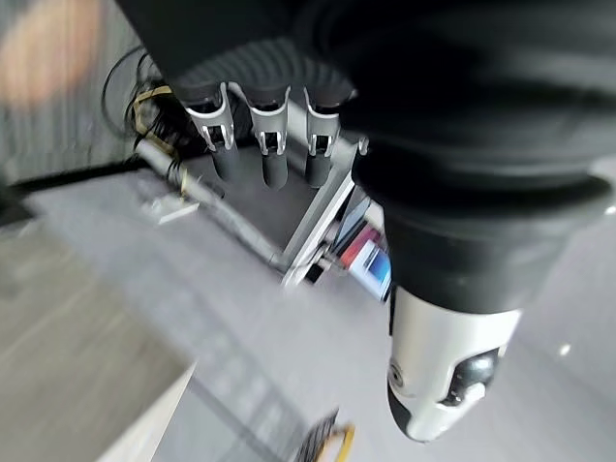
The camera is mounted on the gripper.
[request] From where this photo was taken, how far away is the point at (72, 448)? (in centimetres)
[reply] 15.0 centimetres
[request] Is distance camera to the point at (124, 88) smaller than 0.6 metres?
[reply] no
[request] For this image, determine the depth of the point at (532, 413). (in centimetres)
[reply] 95.9 centimetres
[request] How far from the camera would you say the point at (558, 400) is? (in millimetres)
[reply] 1041 millimetres
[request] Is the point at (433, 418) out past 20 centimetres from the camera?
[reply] no
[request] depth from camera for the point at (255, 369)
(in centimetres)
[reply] 70.3 centimetres
